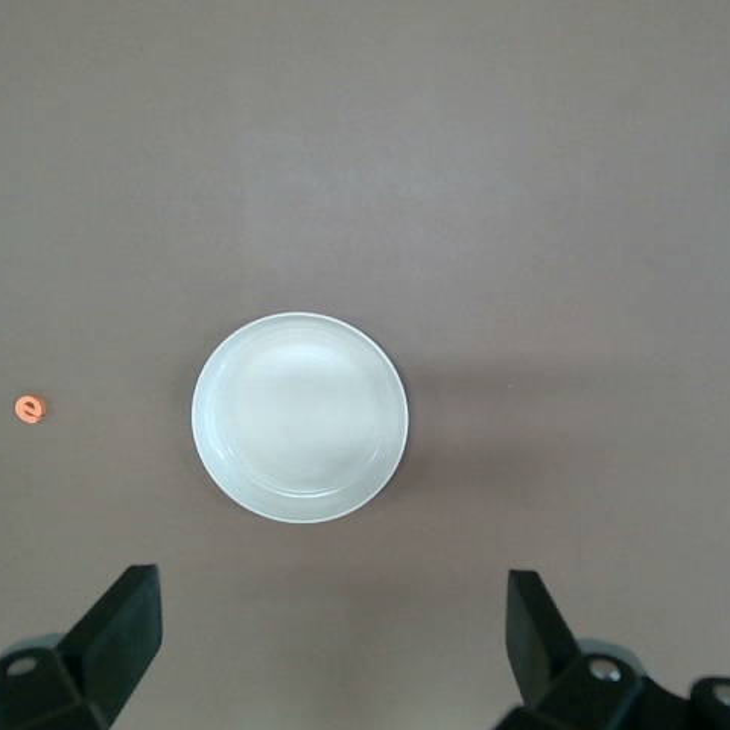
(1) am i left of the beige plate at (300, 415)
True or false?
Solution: false
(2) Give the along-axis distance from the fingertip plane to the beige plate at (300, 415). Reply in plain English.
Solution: Along where the gripper points, the separation between its tips and the beige plate at (300, 415) is 15.5 in.
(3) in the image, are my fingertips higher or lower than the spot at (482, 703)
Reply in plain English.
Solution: The fingertips are higher in the image.
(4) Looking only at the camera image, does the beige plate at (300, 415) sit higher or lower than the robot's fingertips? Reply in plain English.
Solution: In the camera image, the beige plate at (300, 415) appears higher than the robot's fingertips.
